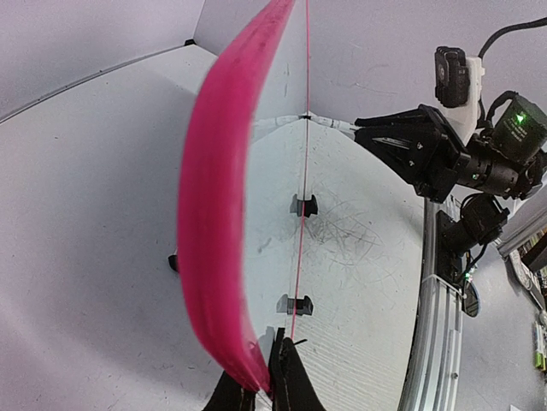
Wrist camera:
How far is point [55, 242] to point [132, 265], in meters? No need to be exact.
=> approx. 0.10 m
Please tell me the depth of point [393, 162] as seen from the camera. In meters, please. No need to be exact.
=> approx. 0.27 m
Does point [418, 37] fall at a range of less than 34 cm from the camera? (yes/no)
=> no
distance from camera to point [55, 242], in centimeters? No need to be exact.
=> approx. 26 cm
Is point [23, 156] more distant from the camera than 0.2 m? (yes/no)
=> yes
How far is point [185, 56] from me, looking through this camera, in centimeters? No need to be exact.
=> approx. 62 cm
